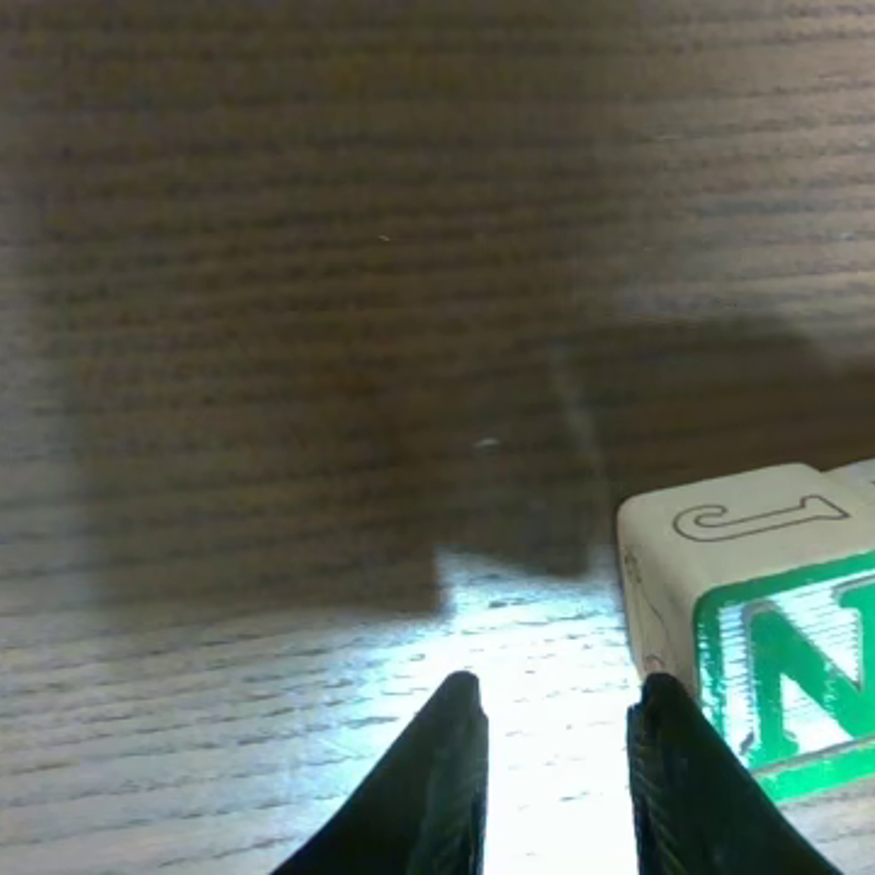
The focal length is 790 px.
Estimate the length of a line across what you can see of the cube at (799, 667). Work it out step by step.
True size ≈ 4.0 cm
Edges: (760, 470), (824, 789)
Size in the image = √((824 - 760)² + (789 - 470)²) = 325 px
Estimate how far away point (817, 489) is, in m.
0.102
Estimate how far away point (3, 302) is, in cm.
9.0
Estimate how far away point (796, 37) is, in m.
0.100
